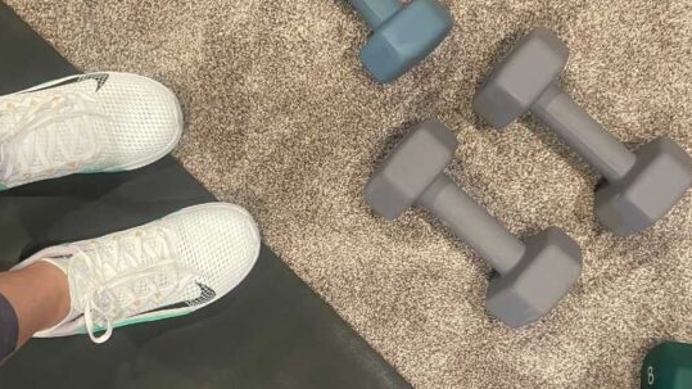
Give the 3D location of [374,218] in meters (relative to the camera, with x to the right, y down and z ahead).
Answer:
(0.04, 0.04, 1.02)

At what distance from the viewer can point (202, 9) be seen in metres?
1.02

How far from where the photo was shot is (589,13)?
1.00m

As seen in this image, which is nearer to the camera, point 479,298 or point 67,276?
point 67,276

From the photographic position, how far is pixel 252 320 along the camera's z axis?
1.01 meters

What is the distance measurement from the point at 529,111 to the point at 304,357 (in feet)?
1.57

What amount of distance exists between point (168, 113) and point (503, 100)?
1.51 feet

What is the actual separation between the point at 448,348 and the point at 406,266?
14 centimetres

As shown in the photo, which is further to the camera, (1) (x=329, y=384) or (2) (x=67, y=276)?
(1) (x=329, y=384)

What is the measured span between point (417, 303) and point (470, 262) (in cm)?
10

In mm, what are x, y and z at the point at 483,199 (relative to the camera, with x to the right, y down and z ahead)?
(199, 8, 1013)

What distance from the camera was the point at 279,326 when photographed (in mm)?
1013

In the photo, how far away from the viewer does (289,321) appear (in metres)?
1.01

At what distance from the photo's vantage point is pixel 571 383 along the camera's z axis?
1.01m

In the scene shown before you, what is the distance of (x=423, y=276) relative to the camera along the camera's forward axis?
1020 millimetres

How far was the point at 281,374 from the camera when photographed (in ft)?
3.31

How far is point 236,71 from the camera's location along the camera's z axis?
3.35 ft

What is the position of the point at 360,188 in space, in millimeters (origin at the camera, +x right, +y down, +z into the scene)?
(21, -9, 1021)

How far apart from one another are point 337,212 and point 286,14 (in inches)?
11.6

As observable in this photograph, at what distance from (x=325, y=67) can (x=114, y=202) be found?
0.37 metres
